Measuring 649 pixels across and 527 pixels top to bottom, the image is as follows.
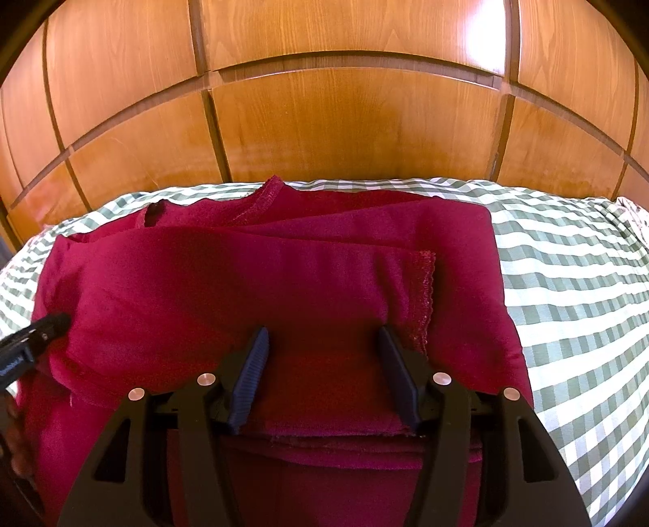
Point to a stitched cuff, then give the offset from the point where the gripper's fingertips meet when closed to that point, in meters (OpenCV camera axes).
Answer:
(426, 292), offset (0.051, -0.027, -0.008)

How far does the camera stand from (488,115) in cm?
23.4

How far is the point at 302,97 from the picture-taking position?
251 millimetres

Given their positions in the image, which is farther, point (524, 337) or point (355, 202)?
point (355, 202)

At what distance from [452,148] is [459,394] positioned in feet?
1.07

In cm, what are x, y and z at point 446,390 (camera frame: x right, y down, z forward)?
(3.9, 3.7, 6.8)

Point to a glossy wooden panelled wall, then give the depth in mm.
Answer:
(345,122), 273 mm

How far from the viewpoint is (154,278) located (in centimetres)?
12.6

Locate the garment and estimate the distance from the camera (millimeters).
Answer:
(243,276), 129 millimeters

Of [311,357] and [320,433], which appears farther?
[311,357]

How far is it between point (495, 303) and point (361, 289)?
2.97 inches

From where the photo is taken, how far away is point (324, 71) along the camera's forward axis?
0.739 ft

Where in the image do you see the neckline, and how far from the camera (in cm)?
[268,195], 19.1 cm

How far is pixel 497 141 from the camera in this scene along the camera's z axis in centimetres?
25.8

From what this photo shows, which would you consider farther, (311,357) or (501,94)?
(501,94)

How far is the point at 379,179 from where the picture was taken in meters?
0.33

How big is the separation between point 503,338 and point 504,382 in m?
0.02

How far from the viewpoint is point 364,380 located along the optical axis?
0.10 meters

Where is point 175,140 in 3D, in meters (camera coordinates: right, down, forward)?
(-0.221, -0.197, 0.288)

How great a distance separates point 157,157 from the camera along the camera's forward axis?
0.30 meters

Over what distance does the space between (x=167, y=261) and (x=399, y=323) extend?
133 millimetres
